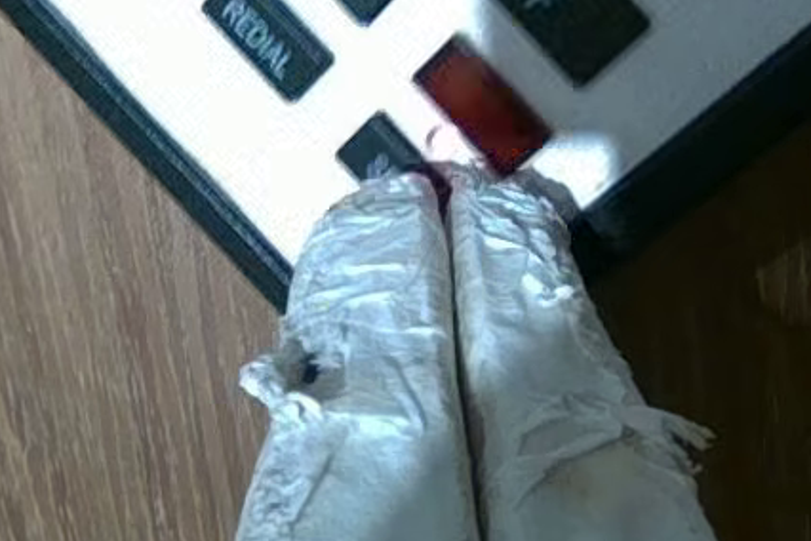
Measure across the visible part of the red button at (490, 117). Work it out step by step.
Actual size ≈ 1.5 cm
Edges: (432, 56), (530, 159)
Size in pixels = √((530 - 432)² + (159 - 56)²) = 142 px
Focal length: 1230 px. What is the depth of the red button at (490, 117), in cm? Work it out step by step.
Distance = focal length × actual size / size in pixels = 1230 × 1.5 / 142 = 13.0 cm
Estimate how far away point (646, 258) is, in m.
0.17
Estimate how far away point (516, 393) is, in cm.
9.5
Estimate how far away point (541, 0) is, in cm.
12.2
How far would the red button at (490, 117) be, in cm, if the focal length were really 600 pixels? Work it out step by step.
Distance = focal length × actual size / size in pixels = 600 × 1.5 / 142 = 6.3 cm
